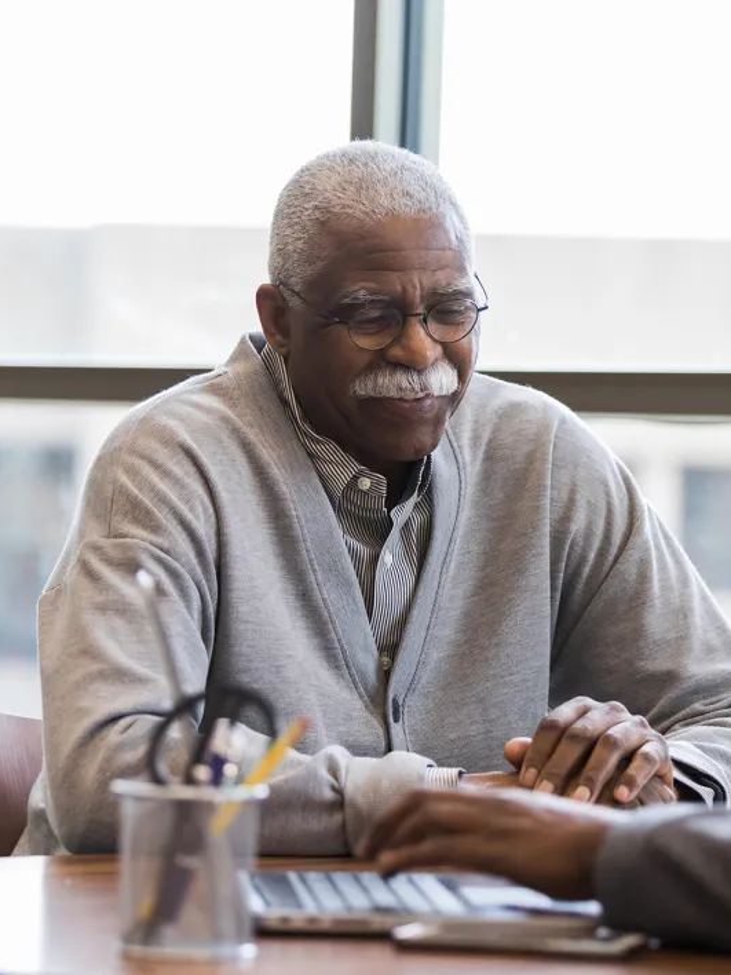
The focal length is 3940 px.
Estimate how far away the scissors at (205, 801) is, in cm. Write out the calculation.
Edge pixels: (156, 584), (130, 954)
Actual span across the line of sight: about 21.1 cm
Span in pixels = sqrt((156 - 130)^2 + (954 - 584)^2) = 371 px
Depth = focal length * actual span / span in pixels = 3940 * 21.1 / 371 = 224.1 cm
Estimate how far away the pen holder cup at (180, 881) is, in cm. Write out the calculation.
Edge pixels: (189, 786), (189, 959)
Actual span across the line of sight: about 9.8 cm
Span in pixels = 959 - 786 = 173 px
Depth = focal length * actual span / span in pixels = 3940 * 9.8 / 173 = 223.2 cm
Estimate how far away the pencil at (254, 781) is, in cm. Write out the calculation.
Edge pixels: (306, 718), (211, 832)
Actual span across the line of sight: about 8.4 cm
Span in pixels = sqrt((306 - 211)^2 + (832 - 718)^2) = 148 px
Depth = focal length * actual span / span in pixels = 3940 * 8.4 / 148 = 223.6 cm
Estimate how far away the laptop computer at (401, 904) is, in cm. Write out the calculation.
Edge pixels: (247, 904), (595, 904)
Actual span across the line of sight: about 21.1 cm
Span in pixels = 595 - 247 = 348 px
Depth = focal length * actual span / span in pixels = 3940 * 21.1 / 348 = 238.9 cm
